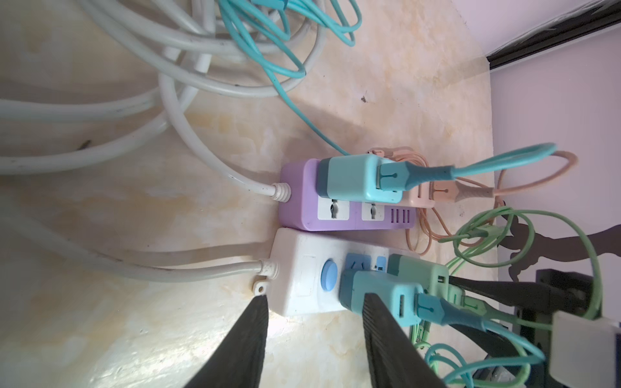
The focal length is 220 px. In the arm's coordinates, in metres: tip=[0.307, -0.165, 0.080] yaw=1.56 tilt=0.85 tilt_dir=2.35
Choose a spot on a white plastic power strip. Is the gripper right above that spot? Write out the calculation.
White plastic power strip: at (288, 268)
Where the gripper would land: (252, 275)
Error right in the picture ≈ 0.020 m
Error up in the picture ≈ 0.003 m
Picture right, in the arm's axes = (cos(yaw), sin(yaw)) = (cos(1.56), sin(1.56)) = (0.011, 1.000)
Picture up, in the arm's axes = (-sin(yaw), cos(yaw)) = (-1.000, 0.011)
Move = error right × picture right + error up × picture up = 0.020 × (0.011, 1.000) + 0.003 × (-1.000, 0.011) = (-0.003, 0.020) m
Target = tip + move = (0.307, -0.165) + (-0.003, 0.020) = (0.304, -0.145) m
Distance to move = √((-0.003)² + 0.020²) = 0.02022 m
Lined up (within 0.02 m)? 0.02022 ≥ 0.02, so no
